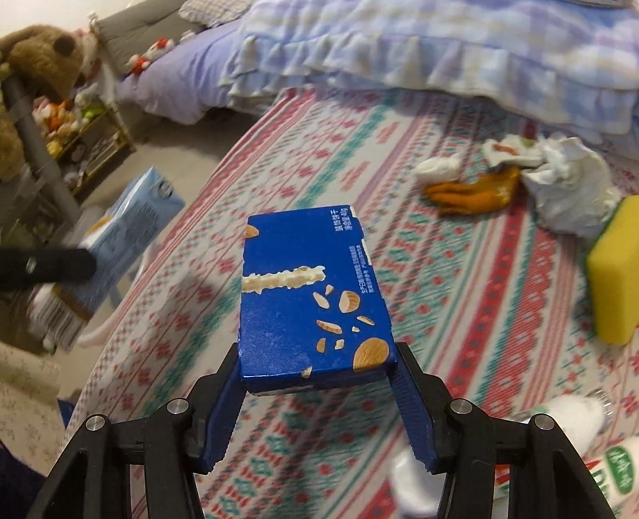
<question>I'd like the distance from the camera to the spot at pixel (409,41). No need to be exact. Tell me briefly.</question>
<answer>Looks like 23 cm.</answer>
<question>i need the depth for the spot at pixel (469,101)
No need to be exact. Tell me briefly.</question>
<answer>26 cm or so.</answer>
<question>Along the viewing direction, how far away is the spot at pixel (382,257)? No need to be exact. Tell me briefly.</question>
<answer>About 21 cm.</answer>
<question>how far the spot at pixel (382,257) from the spot at pixel (469,101)
No need to be exact. Tell me briefly.</question>
<answer>The distance is about 22 cm.</answer>
<question>what depth is the spot at pixel (535,203) at
No need to be exact. Tell me briefly.</question>
<answer>Looks like 19 cm.</answer>
